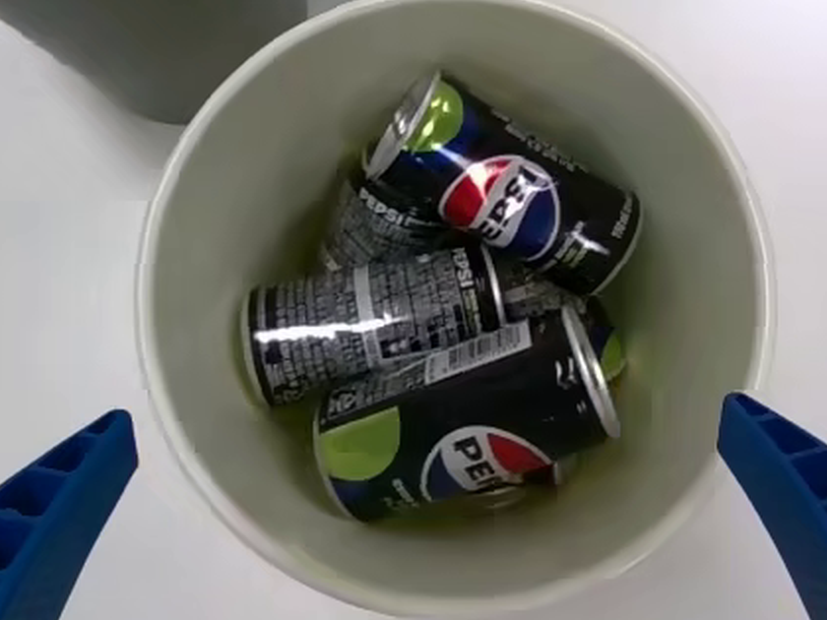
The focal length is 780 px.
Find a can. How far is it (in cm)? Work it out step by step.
Position in the image: (508, 404)
Endpoints: (321, 474), (600, 371)
Size in the image = sqrt((600 - 321)^2 + (474 - 371)^2) = 297 px
Physical size: about 10.9 cm
Distance = focal length * physical size / size in the image = 780 * 10.9 / 297 = 28.6 cm
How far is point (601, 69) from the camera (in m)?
0.293
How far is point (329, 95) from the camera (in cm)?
31.3
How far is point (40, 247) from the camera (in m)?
0.495
